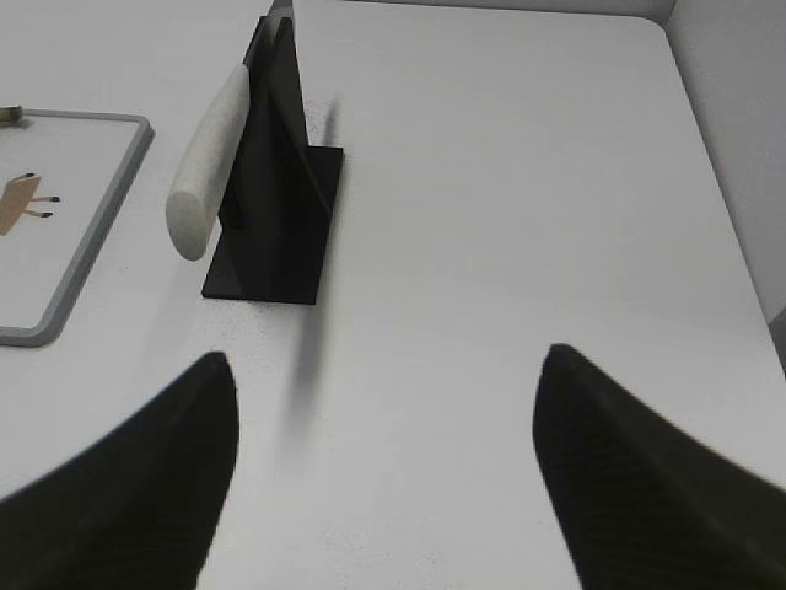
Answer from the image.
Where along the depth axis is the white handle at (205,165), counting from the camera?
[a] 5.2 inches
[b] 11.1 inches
b
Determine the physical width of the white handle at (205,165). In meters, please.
0.023 meters
